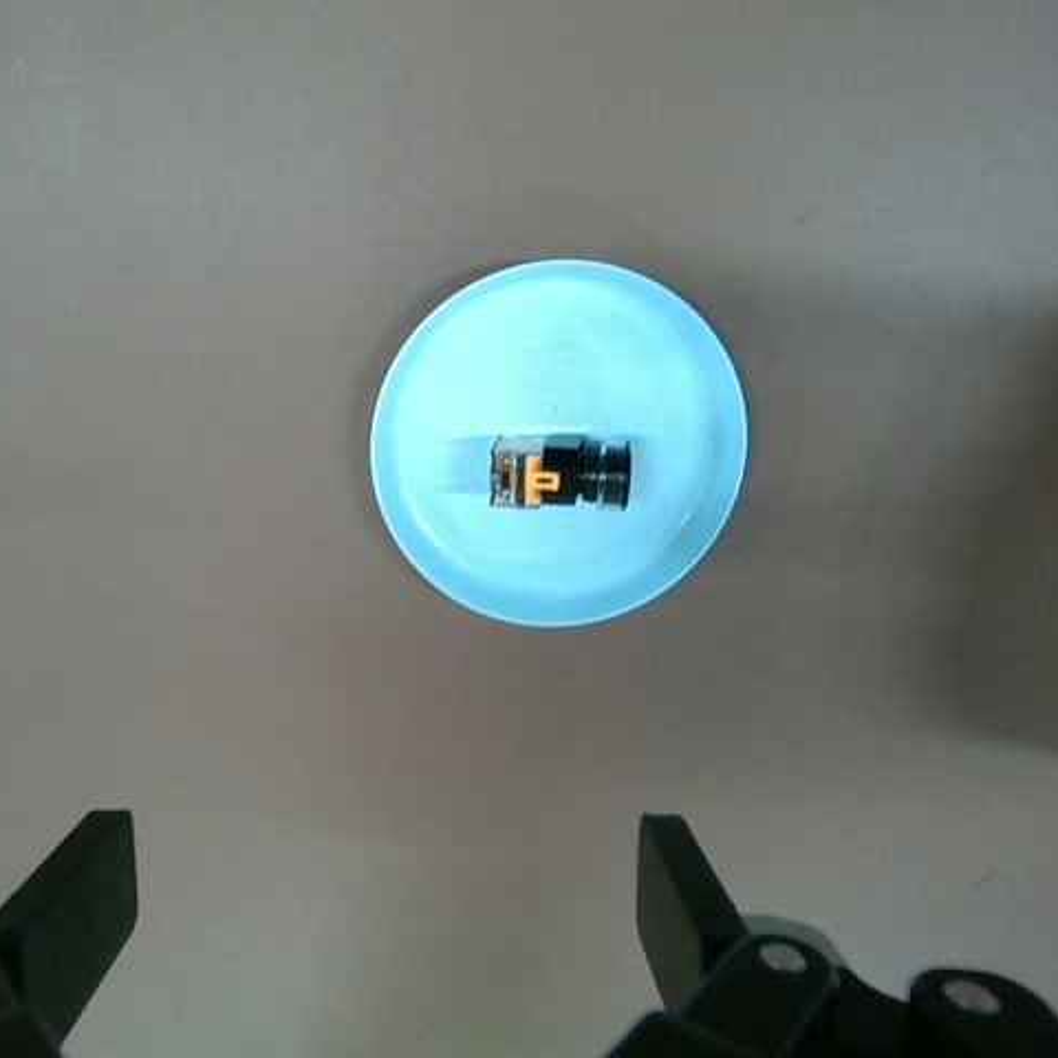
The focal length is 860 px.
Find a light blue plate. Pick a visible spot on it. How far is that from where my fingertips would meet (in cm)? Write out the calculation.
Where the fingertips would meet: at (387, 861), depth: about 16.4 cm
Light blue plate: at (554, 347), depth: about 42.2 cm
Ahead = object depth - fingertip depth = 42.2 - 16.4 = 25.8 cm
Right of the fingertips: about 6.6 cm
Down from the fingertips: about -15.7 cm
Total distance = sqrt(ahead^2 + right^2 + down^2) = sqrt(25.8^2 + 6.6^2 + (-15.7)^2) = 30.9 cm
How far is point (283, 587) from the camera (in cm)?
47.2
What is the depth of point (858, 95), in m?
0.38
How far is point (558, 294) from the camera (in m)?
0.41
